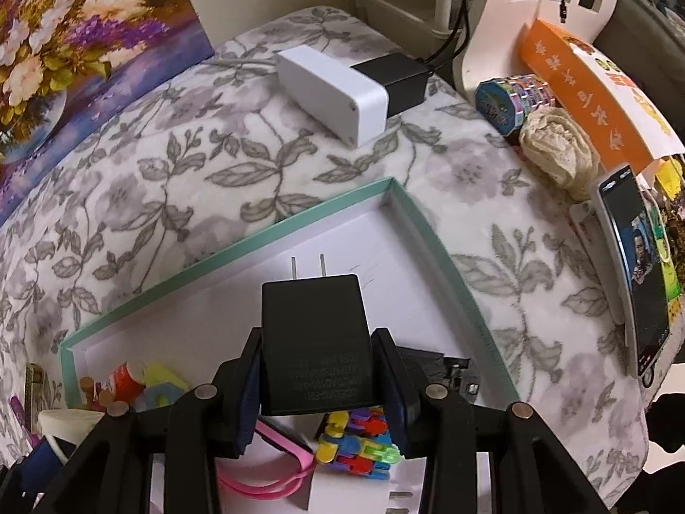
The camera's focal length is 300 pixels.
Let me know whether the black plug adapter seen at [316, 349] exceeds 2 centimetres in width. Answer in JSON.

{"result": true}

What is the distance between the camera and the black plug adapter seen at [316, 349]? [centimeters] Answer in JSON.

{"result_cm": 10.1}

